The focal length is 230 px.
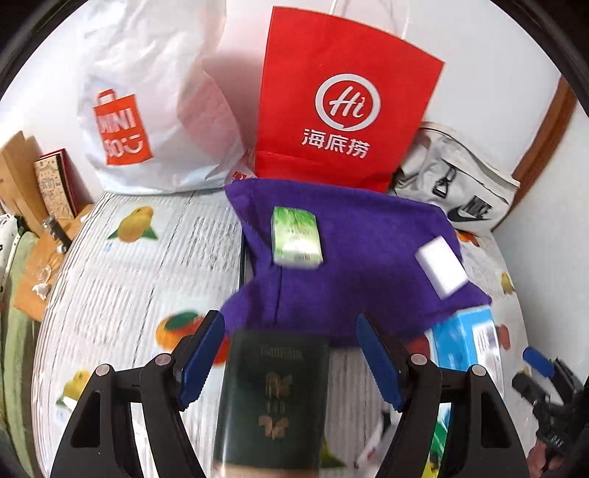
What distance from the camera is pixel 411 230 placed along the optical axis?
0.343 meters

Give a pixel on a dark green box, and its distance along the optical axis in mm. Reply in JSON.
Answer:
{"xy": [272, 401], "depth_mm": 134}

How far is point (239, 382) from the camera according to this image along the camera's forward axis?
0.453 ft

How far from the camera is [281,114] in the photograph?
0.852 ft

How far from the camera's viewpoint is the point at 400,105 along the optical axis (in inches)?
8.90

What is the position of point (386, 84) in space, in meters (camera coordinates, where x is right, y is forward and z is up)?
(0.121, 0.205, 0.216)

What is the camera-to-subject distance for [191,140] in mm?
217

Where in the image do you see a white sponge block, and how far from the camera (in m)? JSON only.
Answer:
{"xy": [441, 269], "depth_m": 0.269}

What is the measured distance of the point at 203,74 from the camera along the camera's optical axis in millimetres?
174

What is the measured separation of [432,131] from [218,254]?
381 mm

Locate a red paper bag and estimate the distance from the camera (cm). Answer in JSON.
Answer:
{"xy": [342, 103], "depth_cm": 23.7}

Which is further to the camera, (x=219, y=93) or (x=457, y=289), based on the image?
(x=457, y=289)

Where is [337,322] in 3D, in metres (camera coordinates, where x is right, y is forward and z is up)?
(0.050, 0.236, -0.073)

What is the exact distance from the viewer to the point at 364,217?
0.338 meters

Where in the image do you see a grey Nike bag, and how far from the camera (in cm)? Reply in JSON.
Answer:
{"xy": [457, 184], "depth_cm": 31.1}

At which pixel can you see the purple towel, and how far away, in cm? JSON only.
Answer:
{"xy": [353, 279], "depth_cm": 27.0}

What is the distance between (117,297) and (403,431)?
0.282 m

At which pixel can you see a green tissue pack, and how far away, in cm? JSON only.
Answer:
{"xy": [296, 236], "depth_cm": 25.6}

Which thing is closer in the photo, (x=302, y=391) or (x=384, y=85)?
(x=302, y=391)

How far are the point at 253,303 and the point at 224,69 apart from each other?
37.1 cm

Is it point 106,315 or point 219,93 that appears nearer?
point 106,315

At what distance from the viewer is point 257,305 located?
21.4 cm

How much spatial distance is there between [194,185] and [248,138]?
0.397ft
